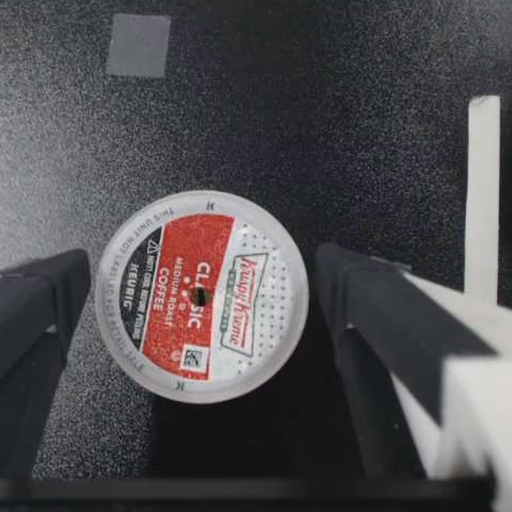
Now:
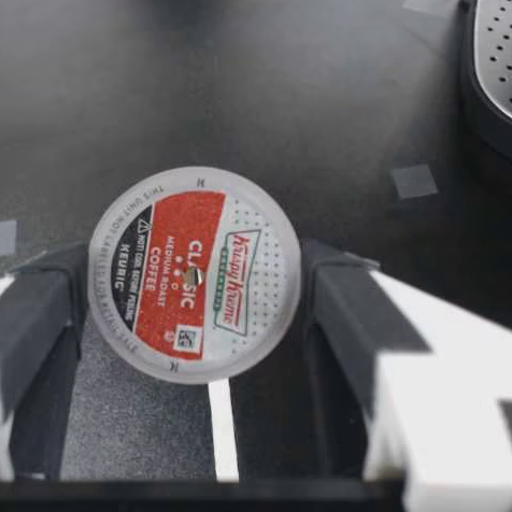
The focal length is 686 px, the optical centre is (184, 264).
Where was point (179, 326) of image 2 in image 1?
moved
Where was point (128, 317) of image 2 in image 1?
moved
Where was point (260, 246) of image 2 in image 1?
moved
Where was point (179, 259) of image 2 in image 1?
moved
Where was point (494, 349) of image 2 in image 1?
out of view
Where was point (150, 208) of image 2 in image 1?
moved
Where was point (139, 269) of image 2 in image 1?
moved
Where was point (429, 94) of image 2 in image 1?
out of view
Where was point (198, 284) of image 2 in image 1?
moved
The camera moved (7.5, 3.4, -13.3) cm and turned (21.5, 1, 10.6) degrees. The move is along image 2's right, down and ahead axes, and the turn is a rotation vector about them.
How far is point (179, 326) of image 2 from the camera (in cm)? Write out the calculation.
In image 1: it moved, so can't triangulate
Depth ≈ 12.1 cm
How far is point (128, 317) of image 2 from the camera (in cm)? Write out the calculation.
In image 1: it moved, so can't triangulate
Depth ≈ 12.2 cm
